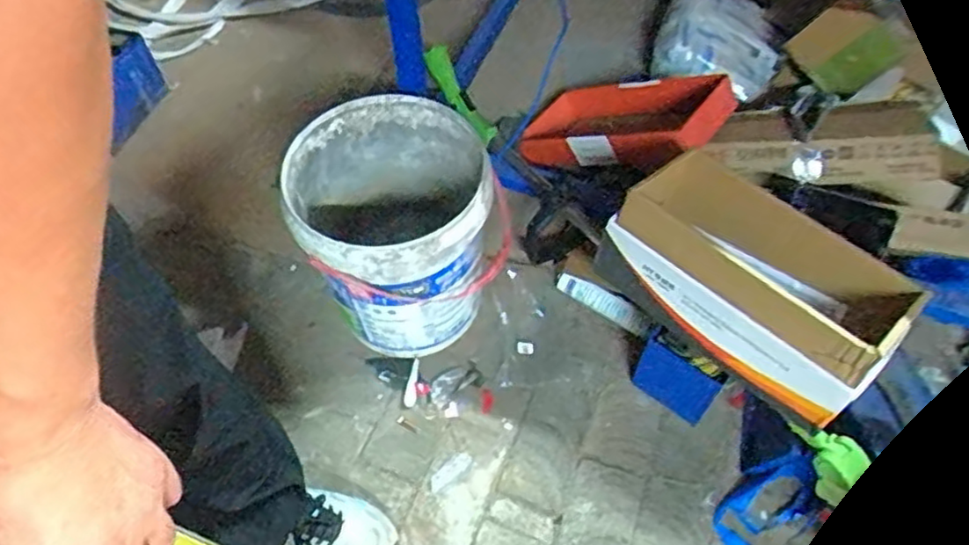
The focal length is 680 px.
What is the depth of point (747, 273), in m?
0.90
